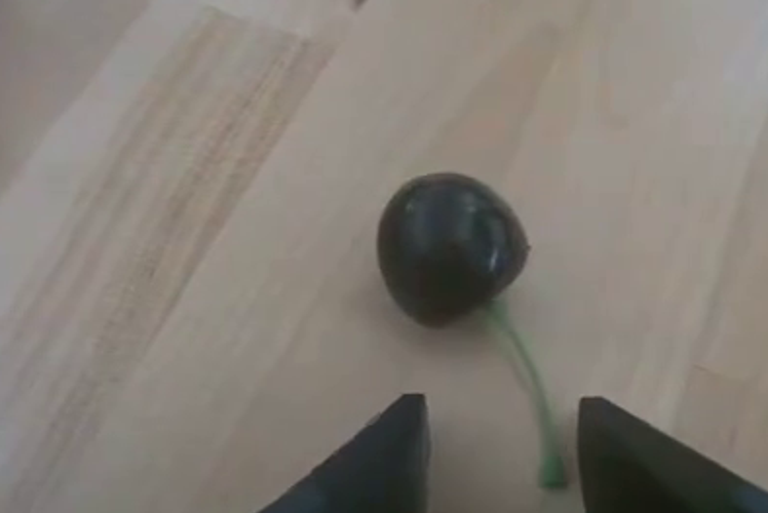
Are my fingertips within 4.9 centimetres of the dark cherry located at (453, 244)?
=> yes
